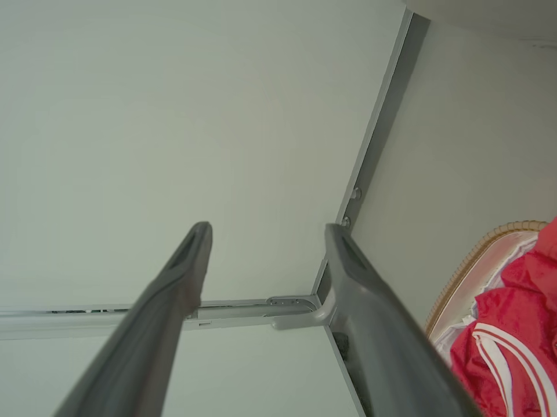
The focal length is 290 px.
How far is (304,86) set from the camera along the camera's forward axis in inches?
22.96

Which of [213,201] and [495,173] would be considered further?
[213,201]

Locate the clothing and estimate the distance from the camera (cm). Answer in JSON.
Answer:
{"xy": [543, 336], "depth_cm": 28.4}

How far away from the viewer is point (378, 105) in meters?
0.641

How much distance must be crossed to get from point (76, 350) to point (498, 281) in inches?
32.56

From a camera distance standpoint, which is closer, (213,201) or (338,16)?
(338,16)

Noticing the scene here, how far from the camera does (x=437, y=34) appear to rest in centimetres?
56.2

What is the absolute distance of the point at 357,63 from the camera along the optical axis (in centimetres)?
58.3

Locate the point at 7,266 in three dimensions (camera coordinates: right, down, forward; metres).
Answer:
(-0.662, 0.142, 0.629)

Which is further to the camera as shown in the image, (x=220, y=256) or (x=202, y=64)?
(x=220, y=256)

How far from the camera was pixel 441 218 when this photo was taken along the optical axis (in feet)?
1.801

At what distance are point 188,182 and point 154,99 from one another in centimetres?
19.0

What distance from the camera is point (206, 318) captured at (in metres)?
0.807

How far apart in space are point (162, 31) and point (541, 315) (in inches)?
25.95

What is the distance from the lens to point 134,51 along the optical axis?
483 mm

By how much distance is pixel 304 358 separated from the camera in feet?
2.386

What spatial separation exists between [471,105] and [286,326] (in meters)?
0.655

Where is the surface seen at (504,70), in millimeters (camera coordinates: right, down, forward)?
(343, -210, 438)
